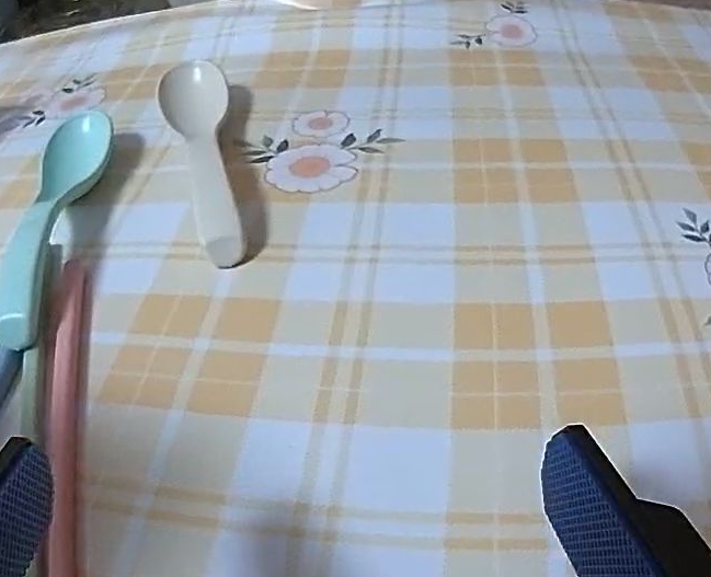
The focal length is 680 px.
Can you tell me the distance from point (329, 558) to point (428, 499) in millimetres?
29

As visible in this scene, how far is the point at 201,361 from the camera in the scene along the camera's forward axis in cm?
20.6

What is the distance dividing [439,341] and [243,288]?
0.07 metres

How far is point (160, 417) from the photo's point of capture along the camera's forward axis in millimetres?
190

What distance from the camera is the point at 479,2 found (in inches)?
15.67

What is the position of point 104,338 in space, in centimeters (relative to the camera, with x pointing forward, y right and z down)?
(21.5, -8.4, 1.7)

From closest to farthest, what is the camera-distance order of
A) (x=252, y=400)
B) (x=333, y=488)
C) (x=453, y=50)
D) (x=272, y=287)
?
(x=333, y=488)
(x=252, y=400)
(x=272, y=287)
(x=453, y=50)

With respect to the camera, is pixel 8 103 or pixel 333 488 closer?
pixel 333 488

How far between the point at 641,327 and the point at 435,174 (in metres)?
0.11

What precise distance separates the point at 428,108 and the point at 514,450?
0.19 m

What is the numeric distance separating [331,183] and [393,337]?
91 mm

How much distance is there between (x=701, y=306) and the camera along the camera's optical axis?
203 millimetres

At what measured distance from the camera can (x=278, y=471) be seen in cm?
17.4

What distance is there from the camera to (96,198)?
0.922 ft

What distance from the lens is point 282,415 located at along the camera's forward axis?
18.8cm

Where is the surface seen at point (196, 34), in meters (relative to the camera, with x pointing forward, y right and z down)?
(0.404, -0.100, -0.163)

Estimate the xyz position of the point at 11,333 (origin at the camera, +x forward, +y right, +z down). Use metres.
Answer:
(0.202, -0.113, 0.015)

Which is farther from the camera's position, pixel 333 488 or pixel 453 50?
pixel 453 50

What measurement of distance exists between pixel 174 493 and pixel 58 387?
57 mm

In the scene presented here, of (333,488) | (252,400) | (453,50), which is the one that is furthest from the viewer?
(453,50)

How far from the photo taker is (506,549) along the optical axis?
0.498ft

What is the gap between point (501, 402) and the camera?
0.18 m

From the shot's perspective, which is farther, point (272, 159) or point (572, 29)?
point (572, 29)
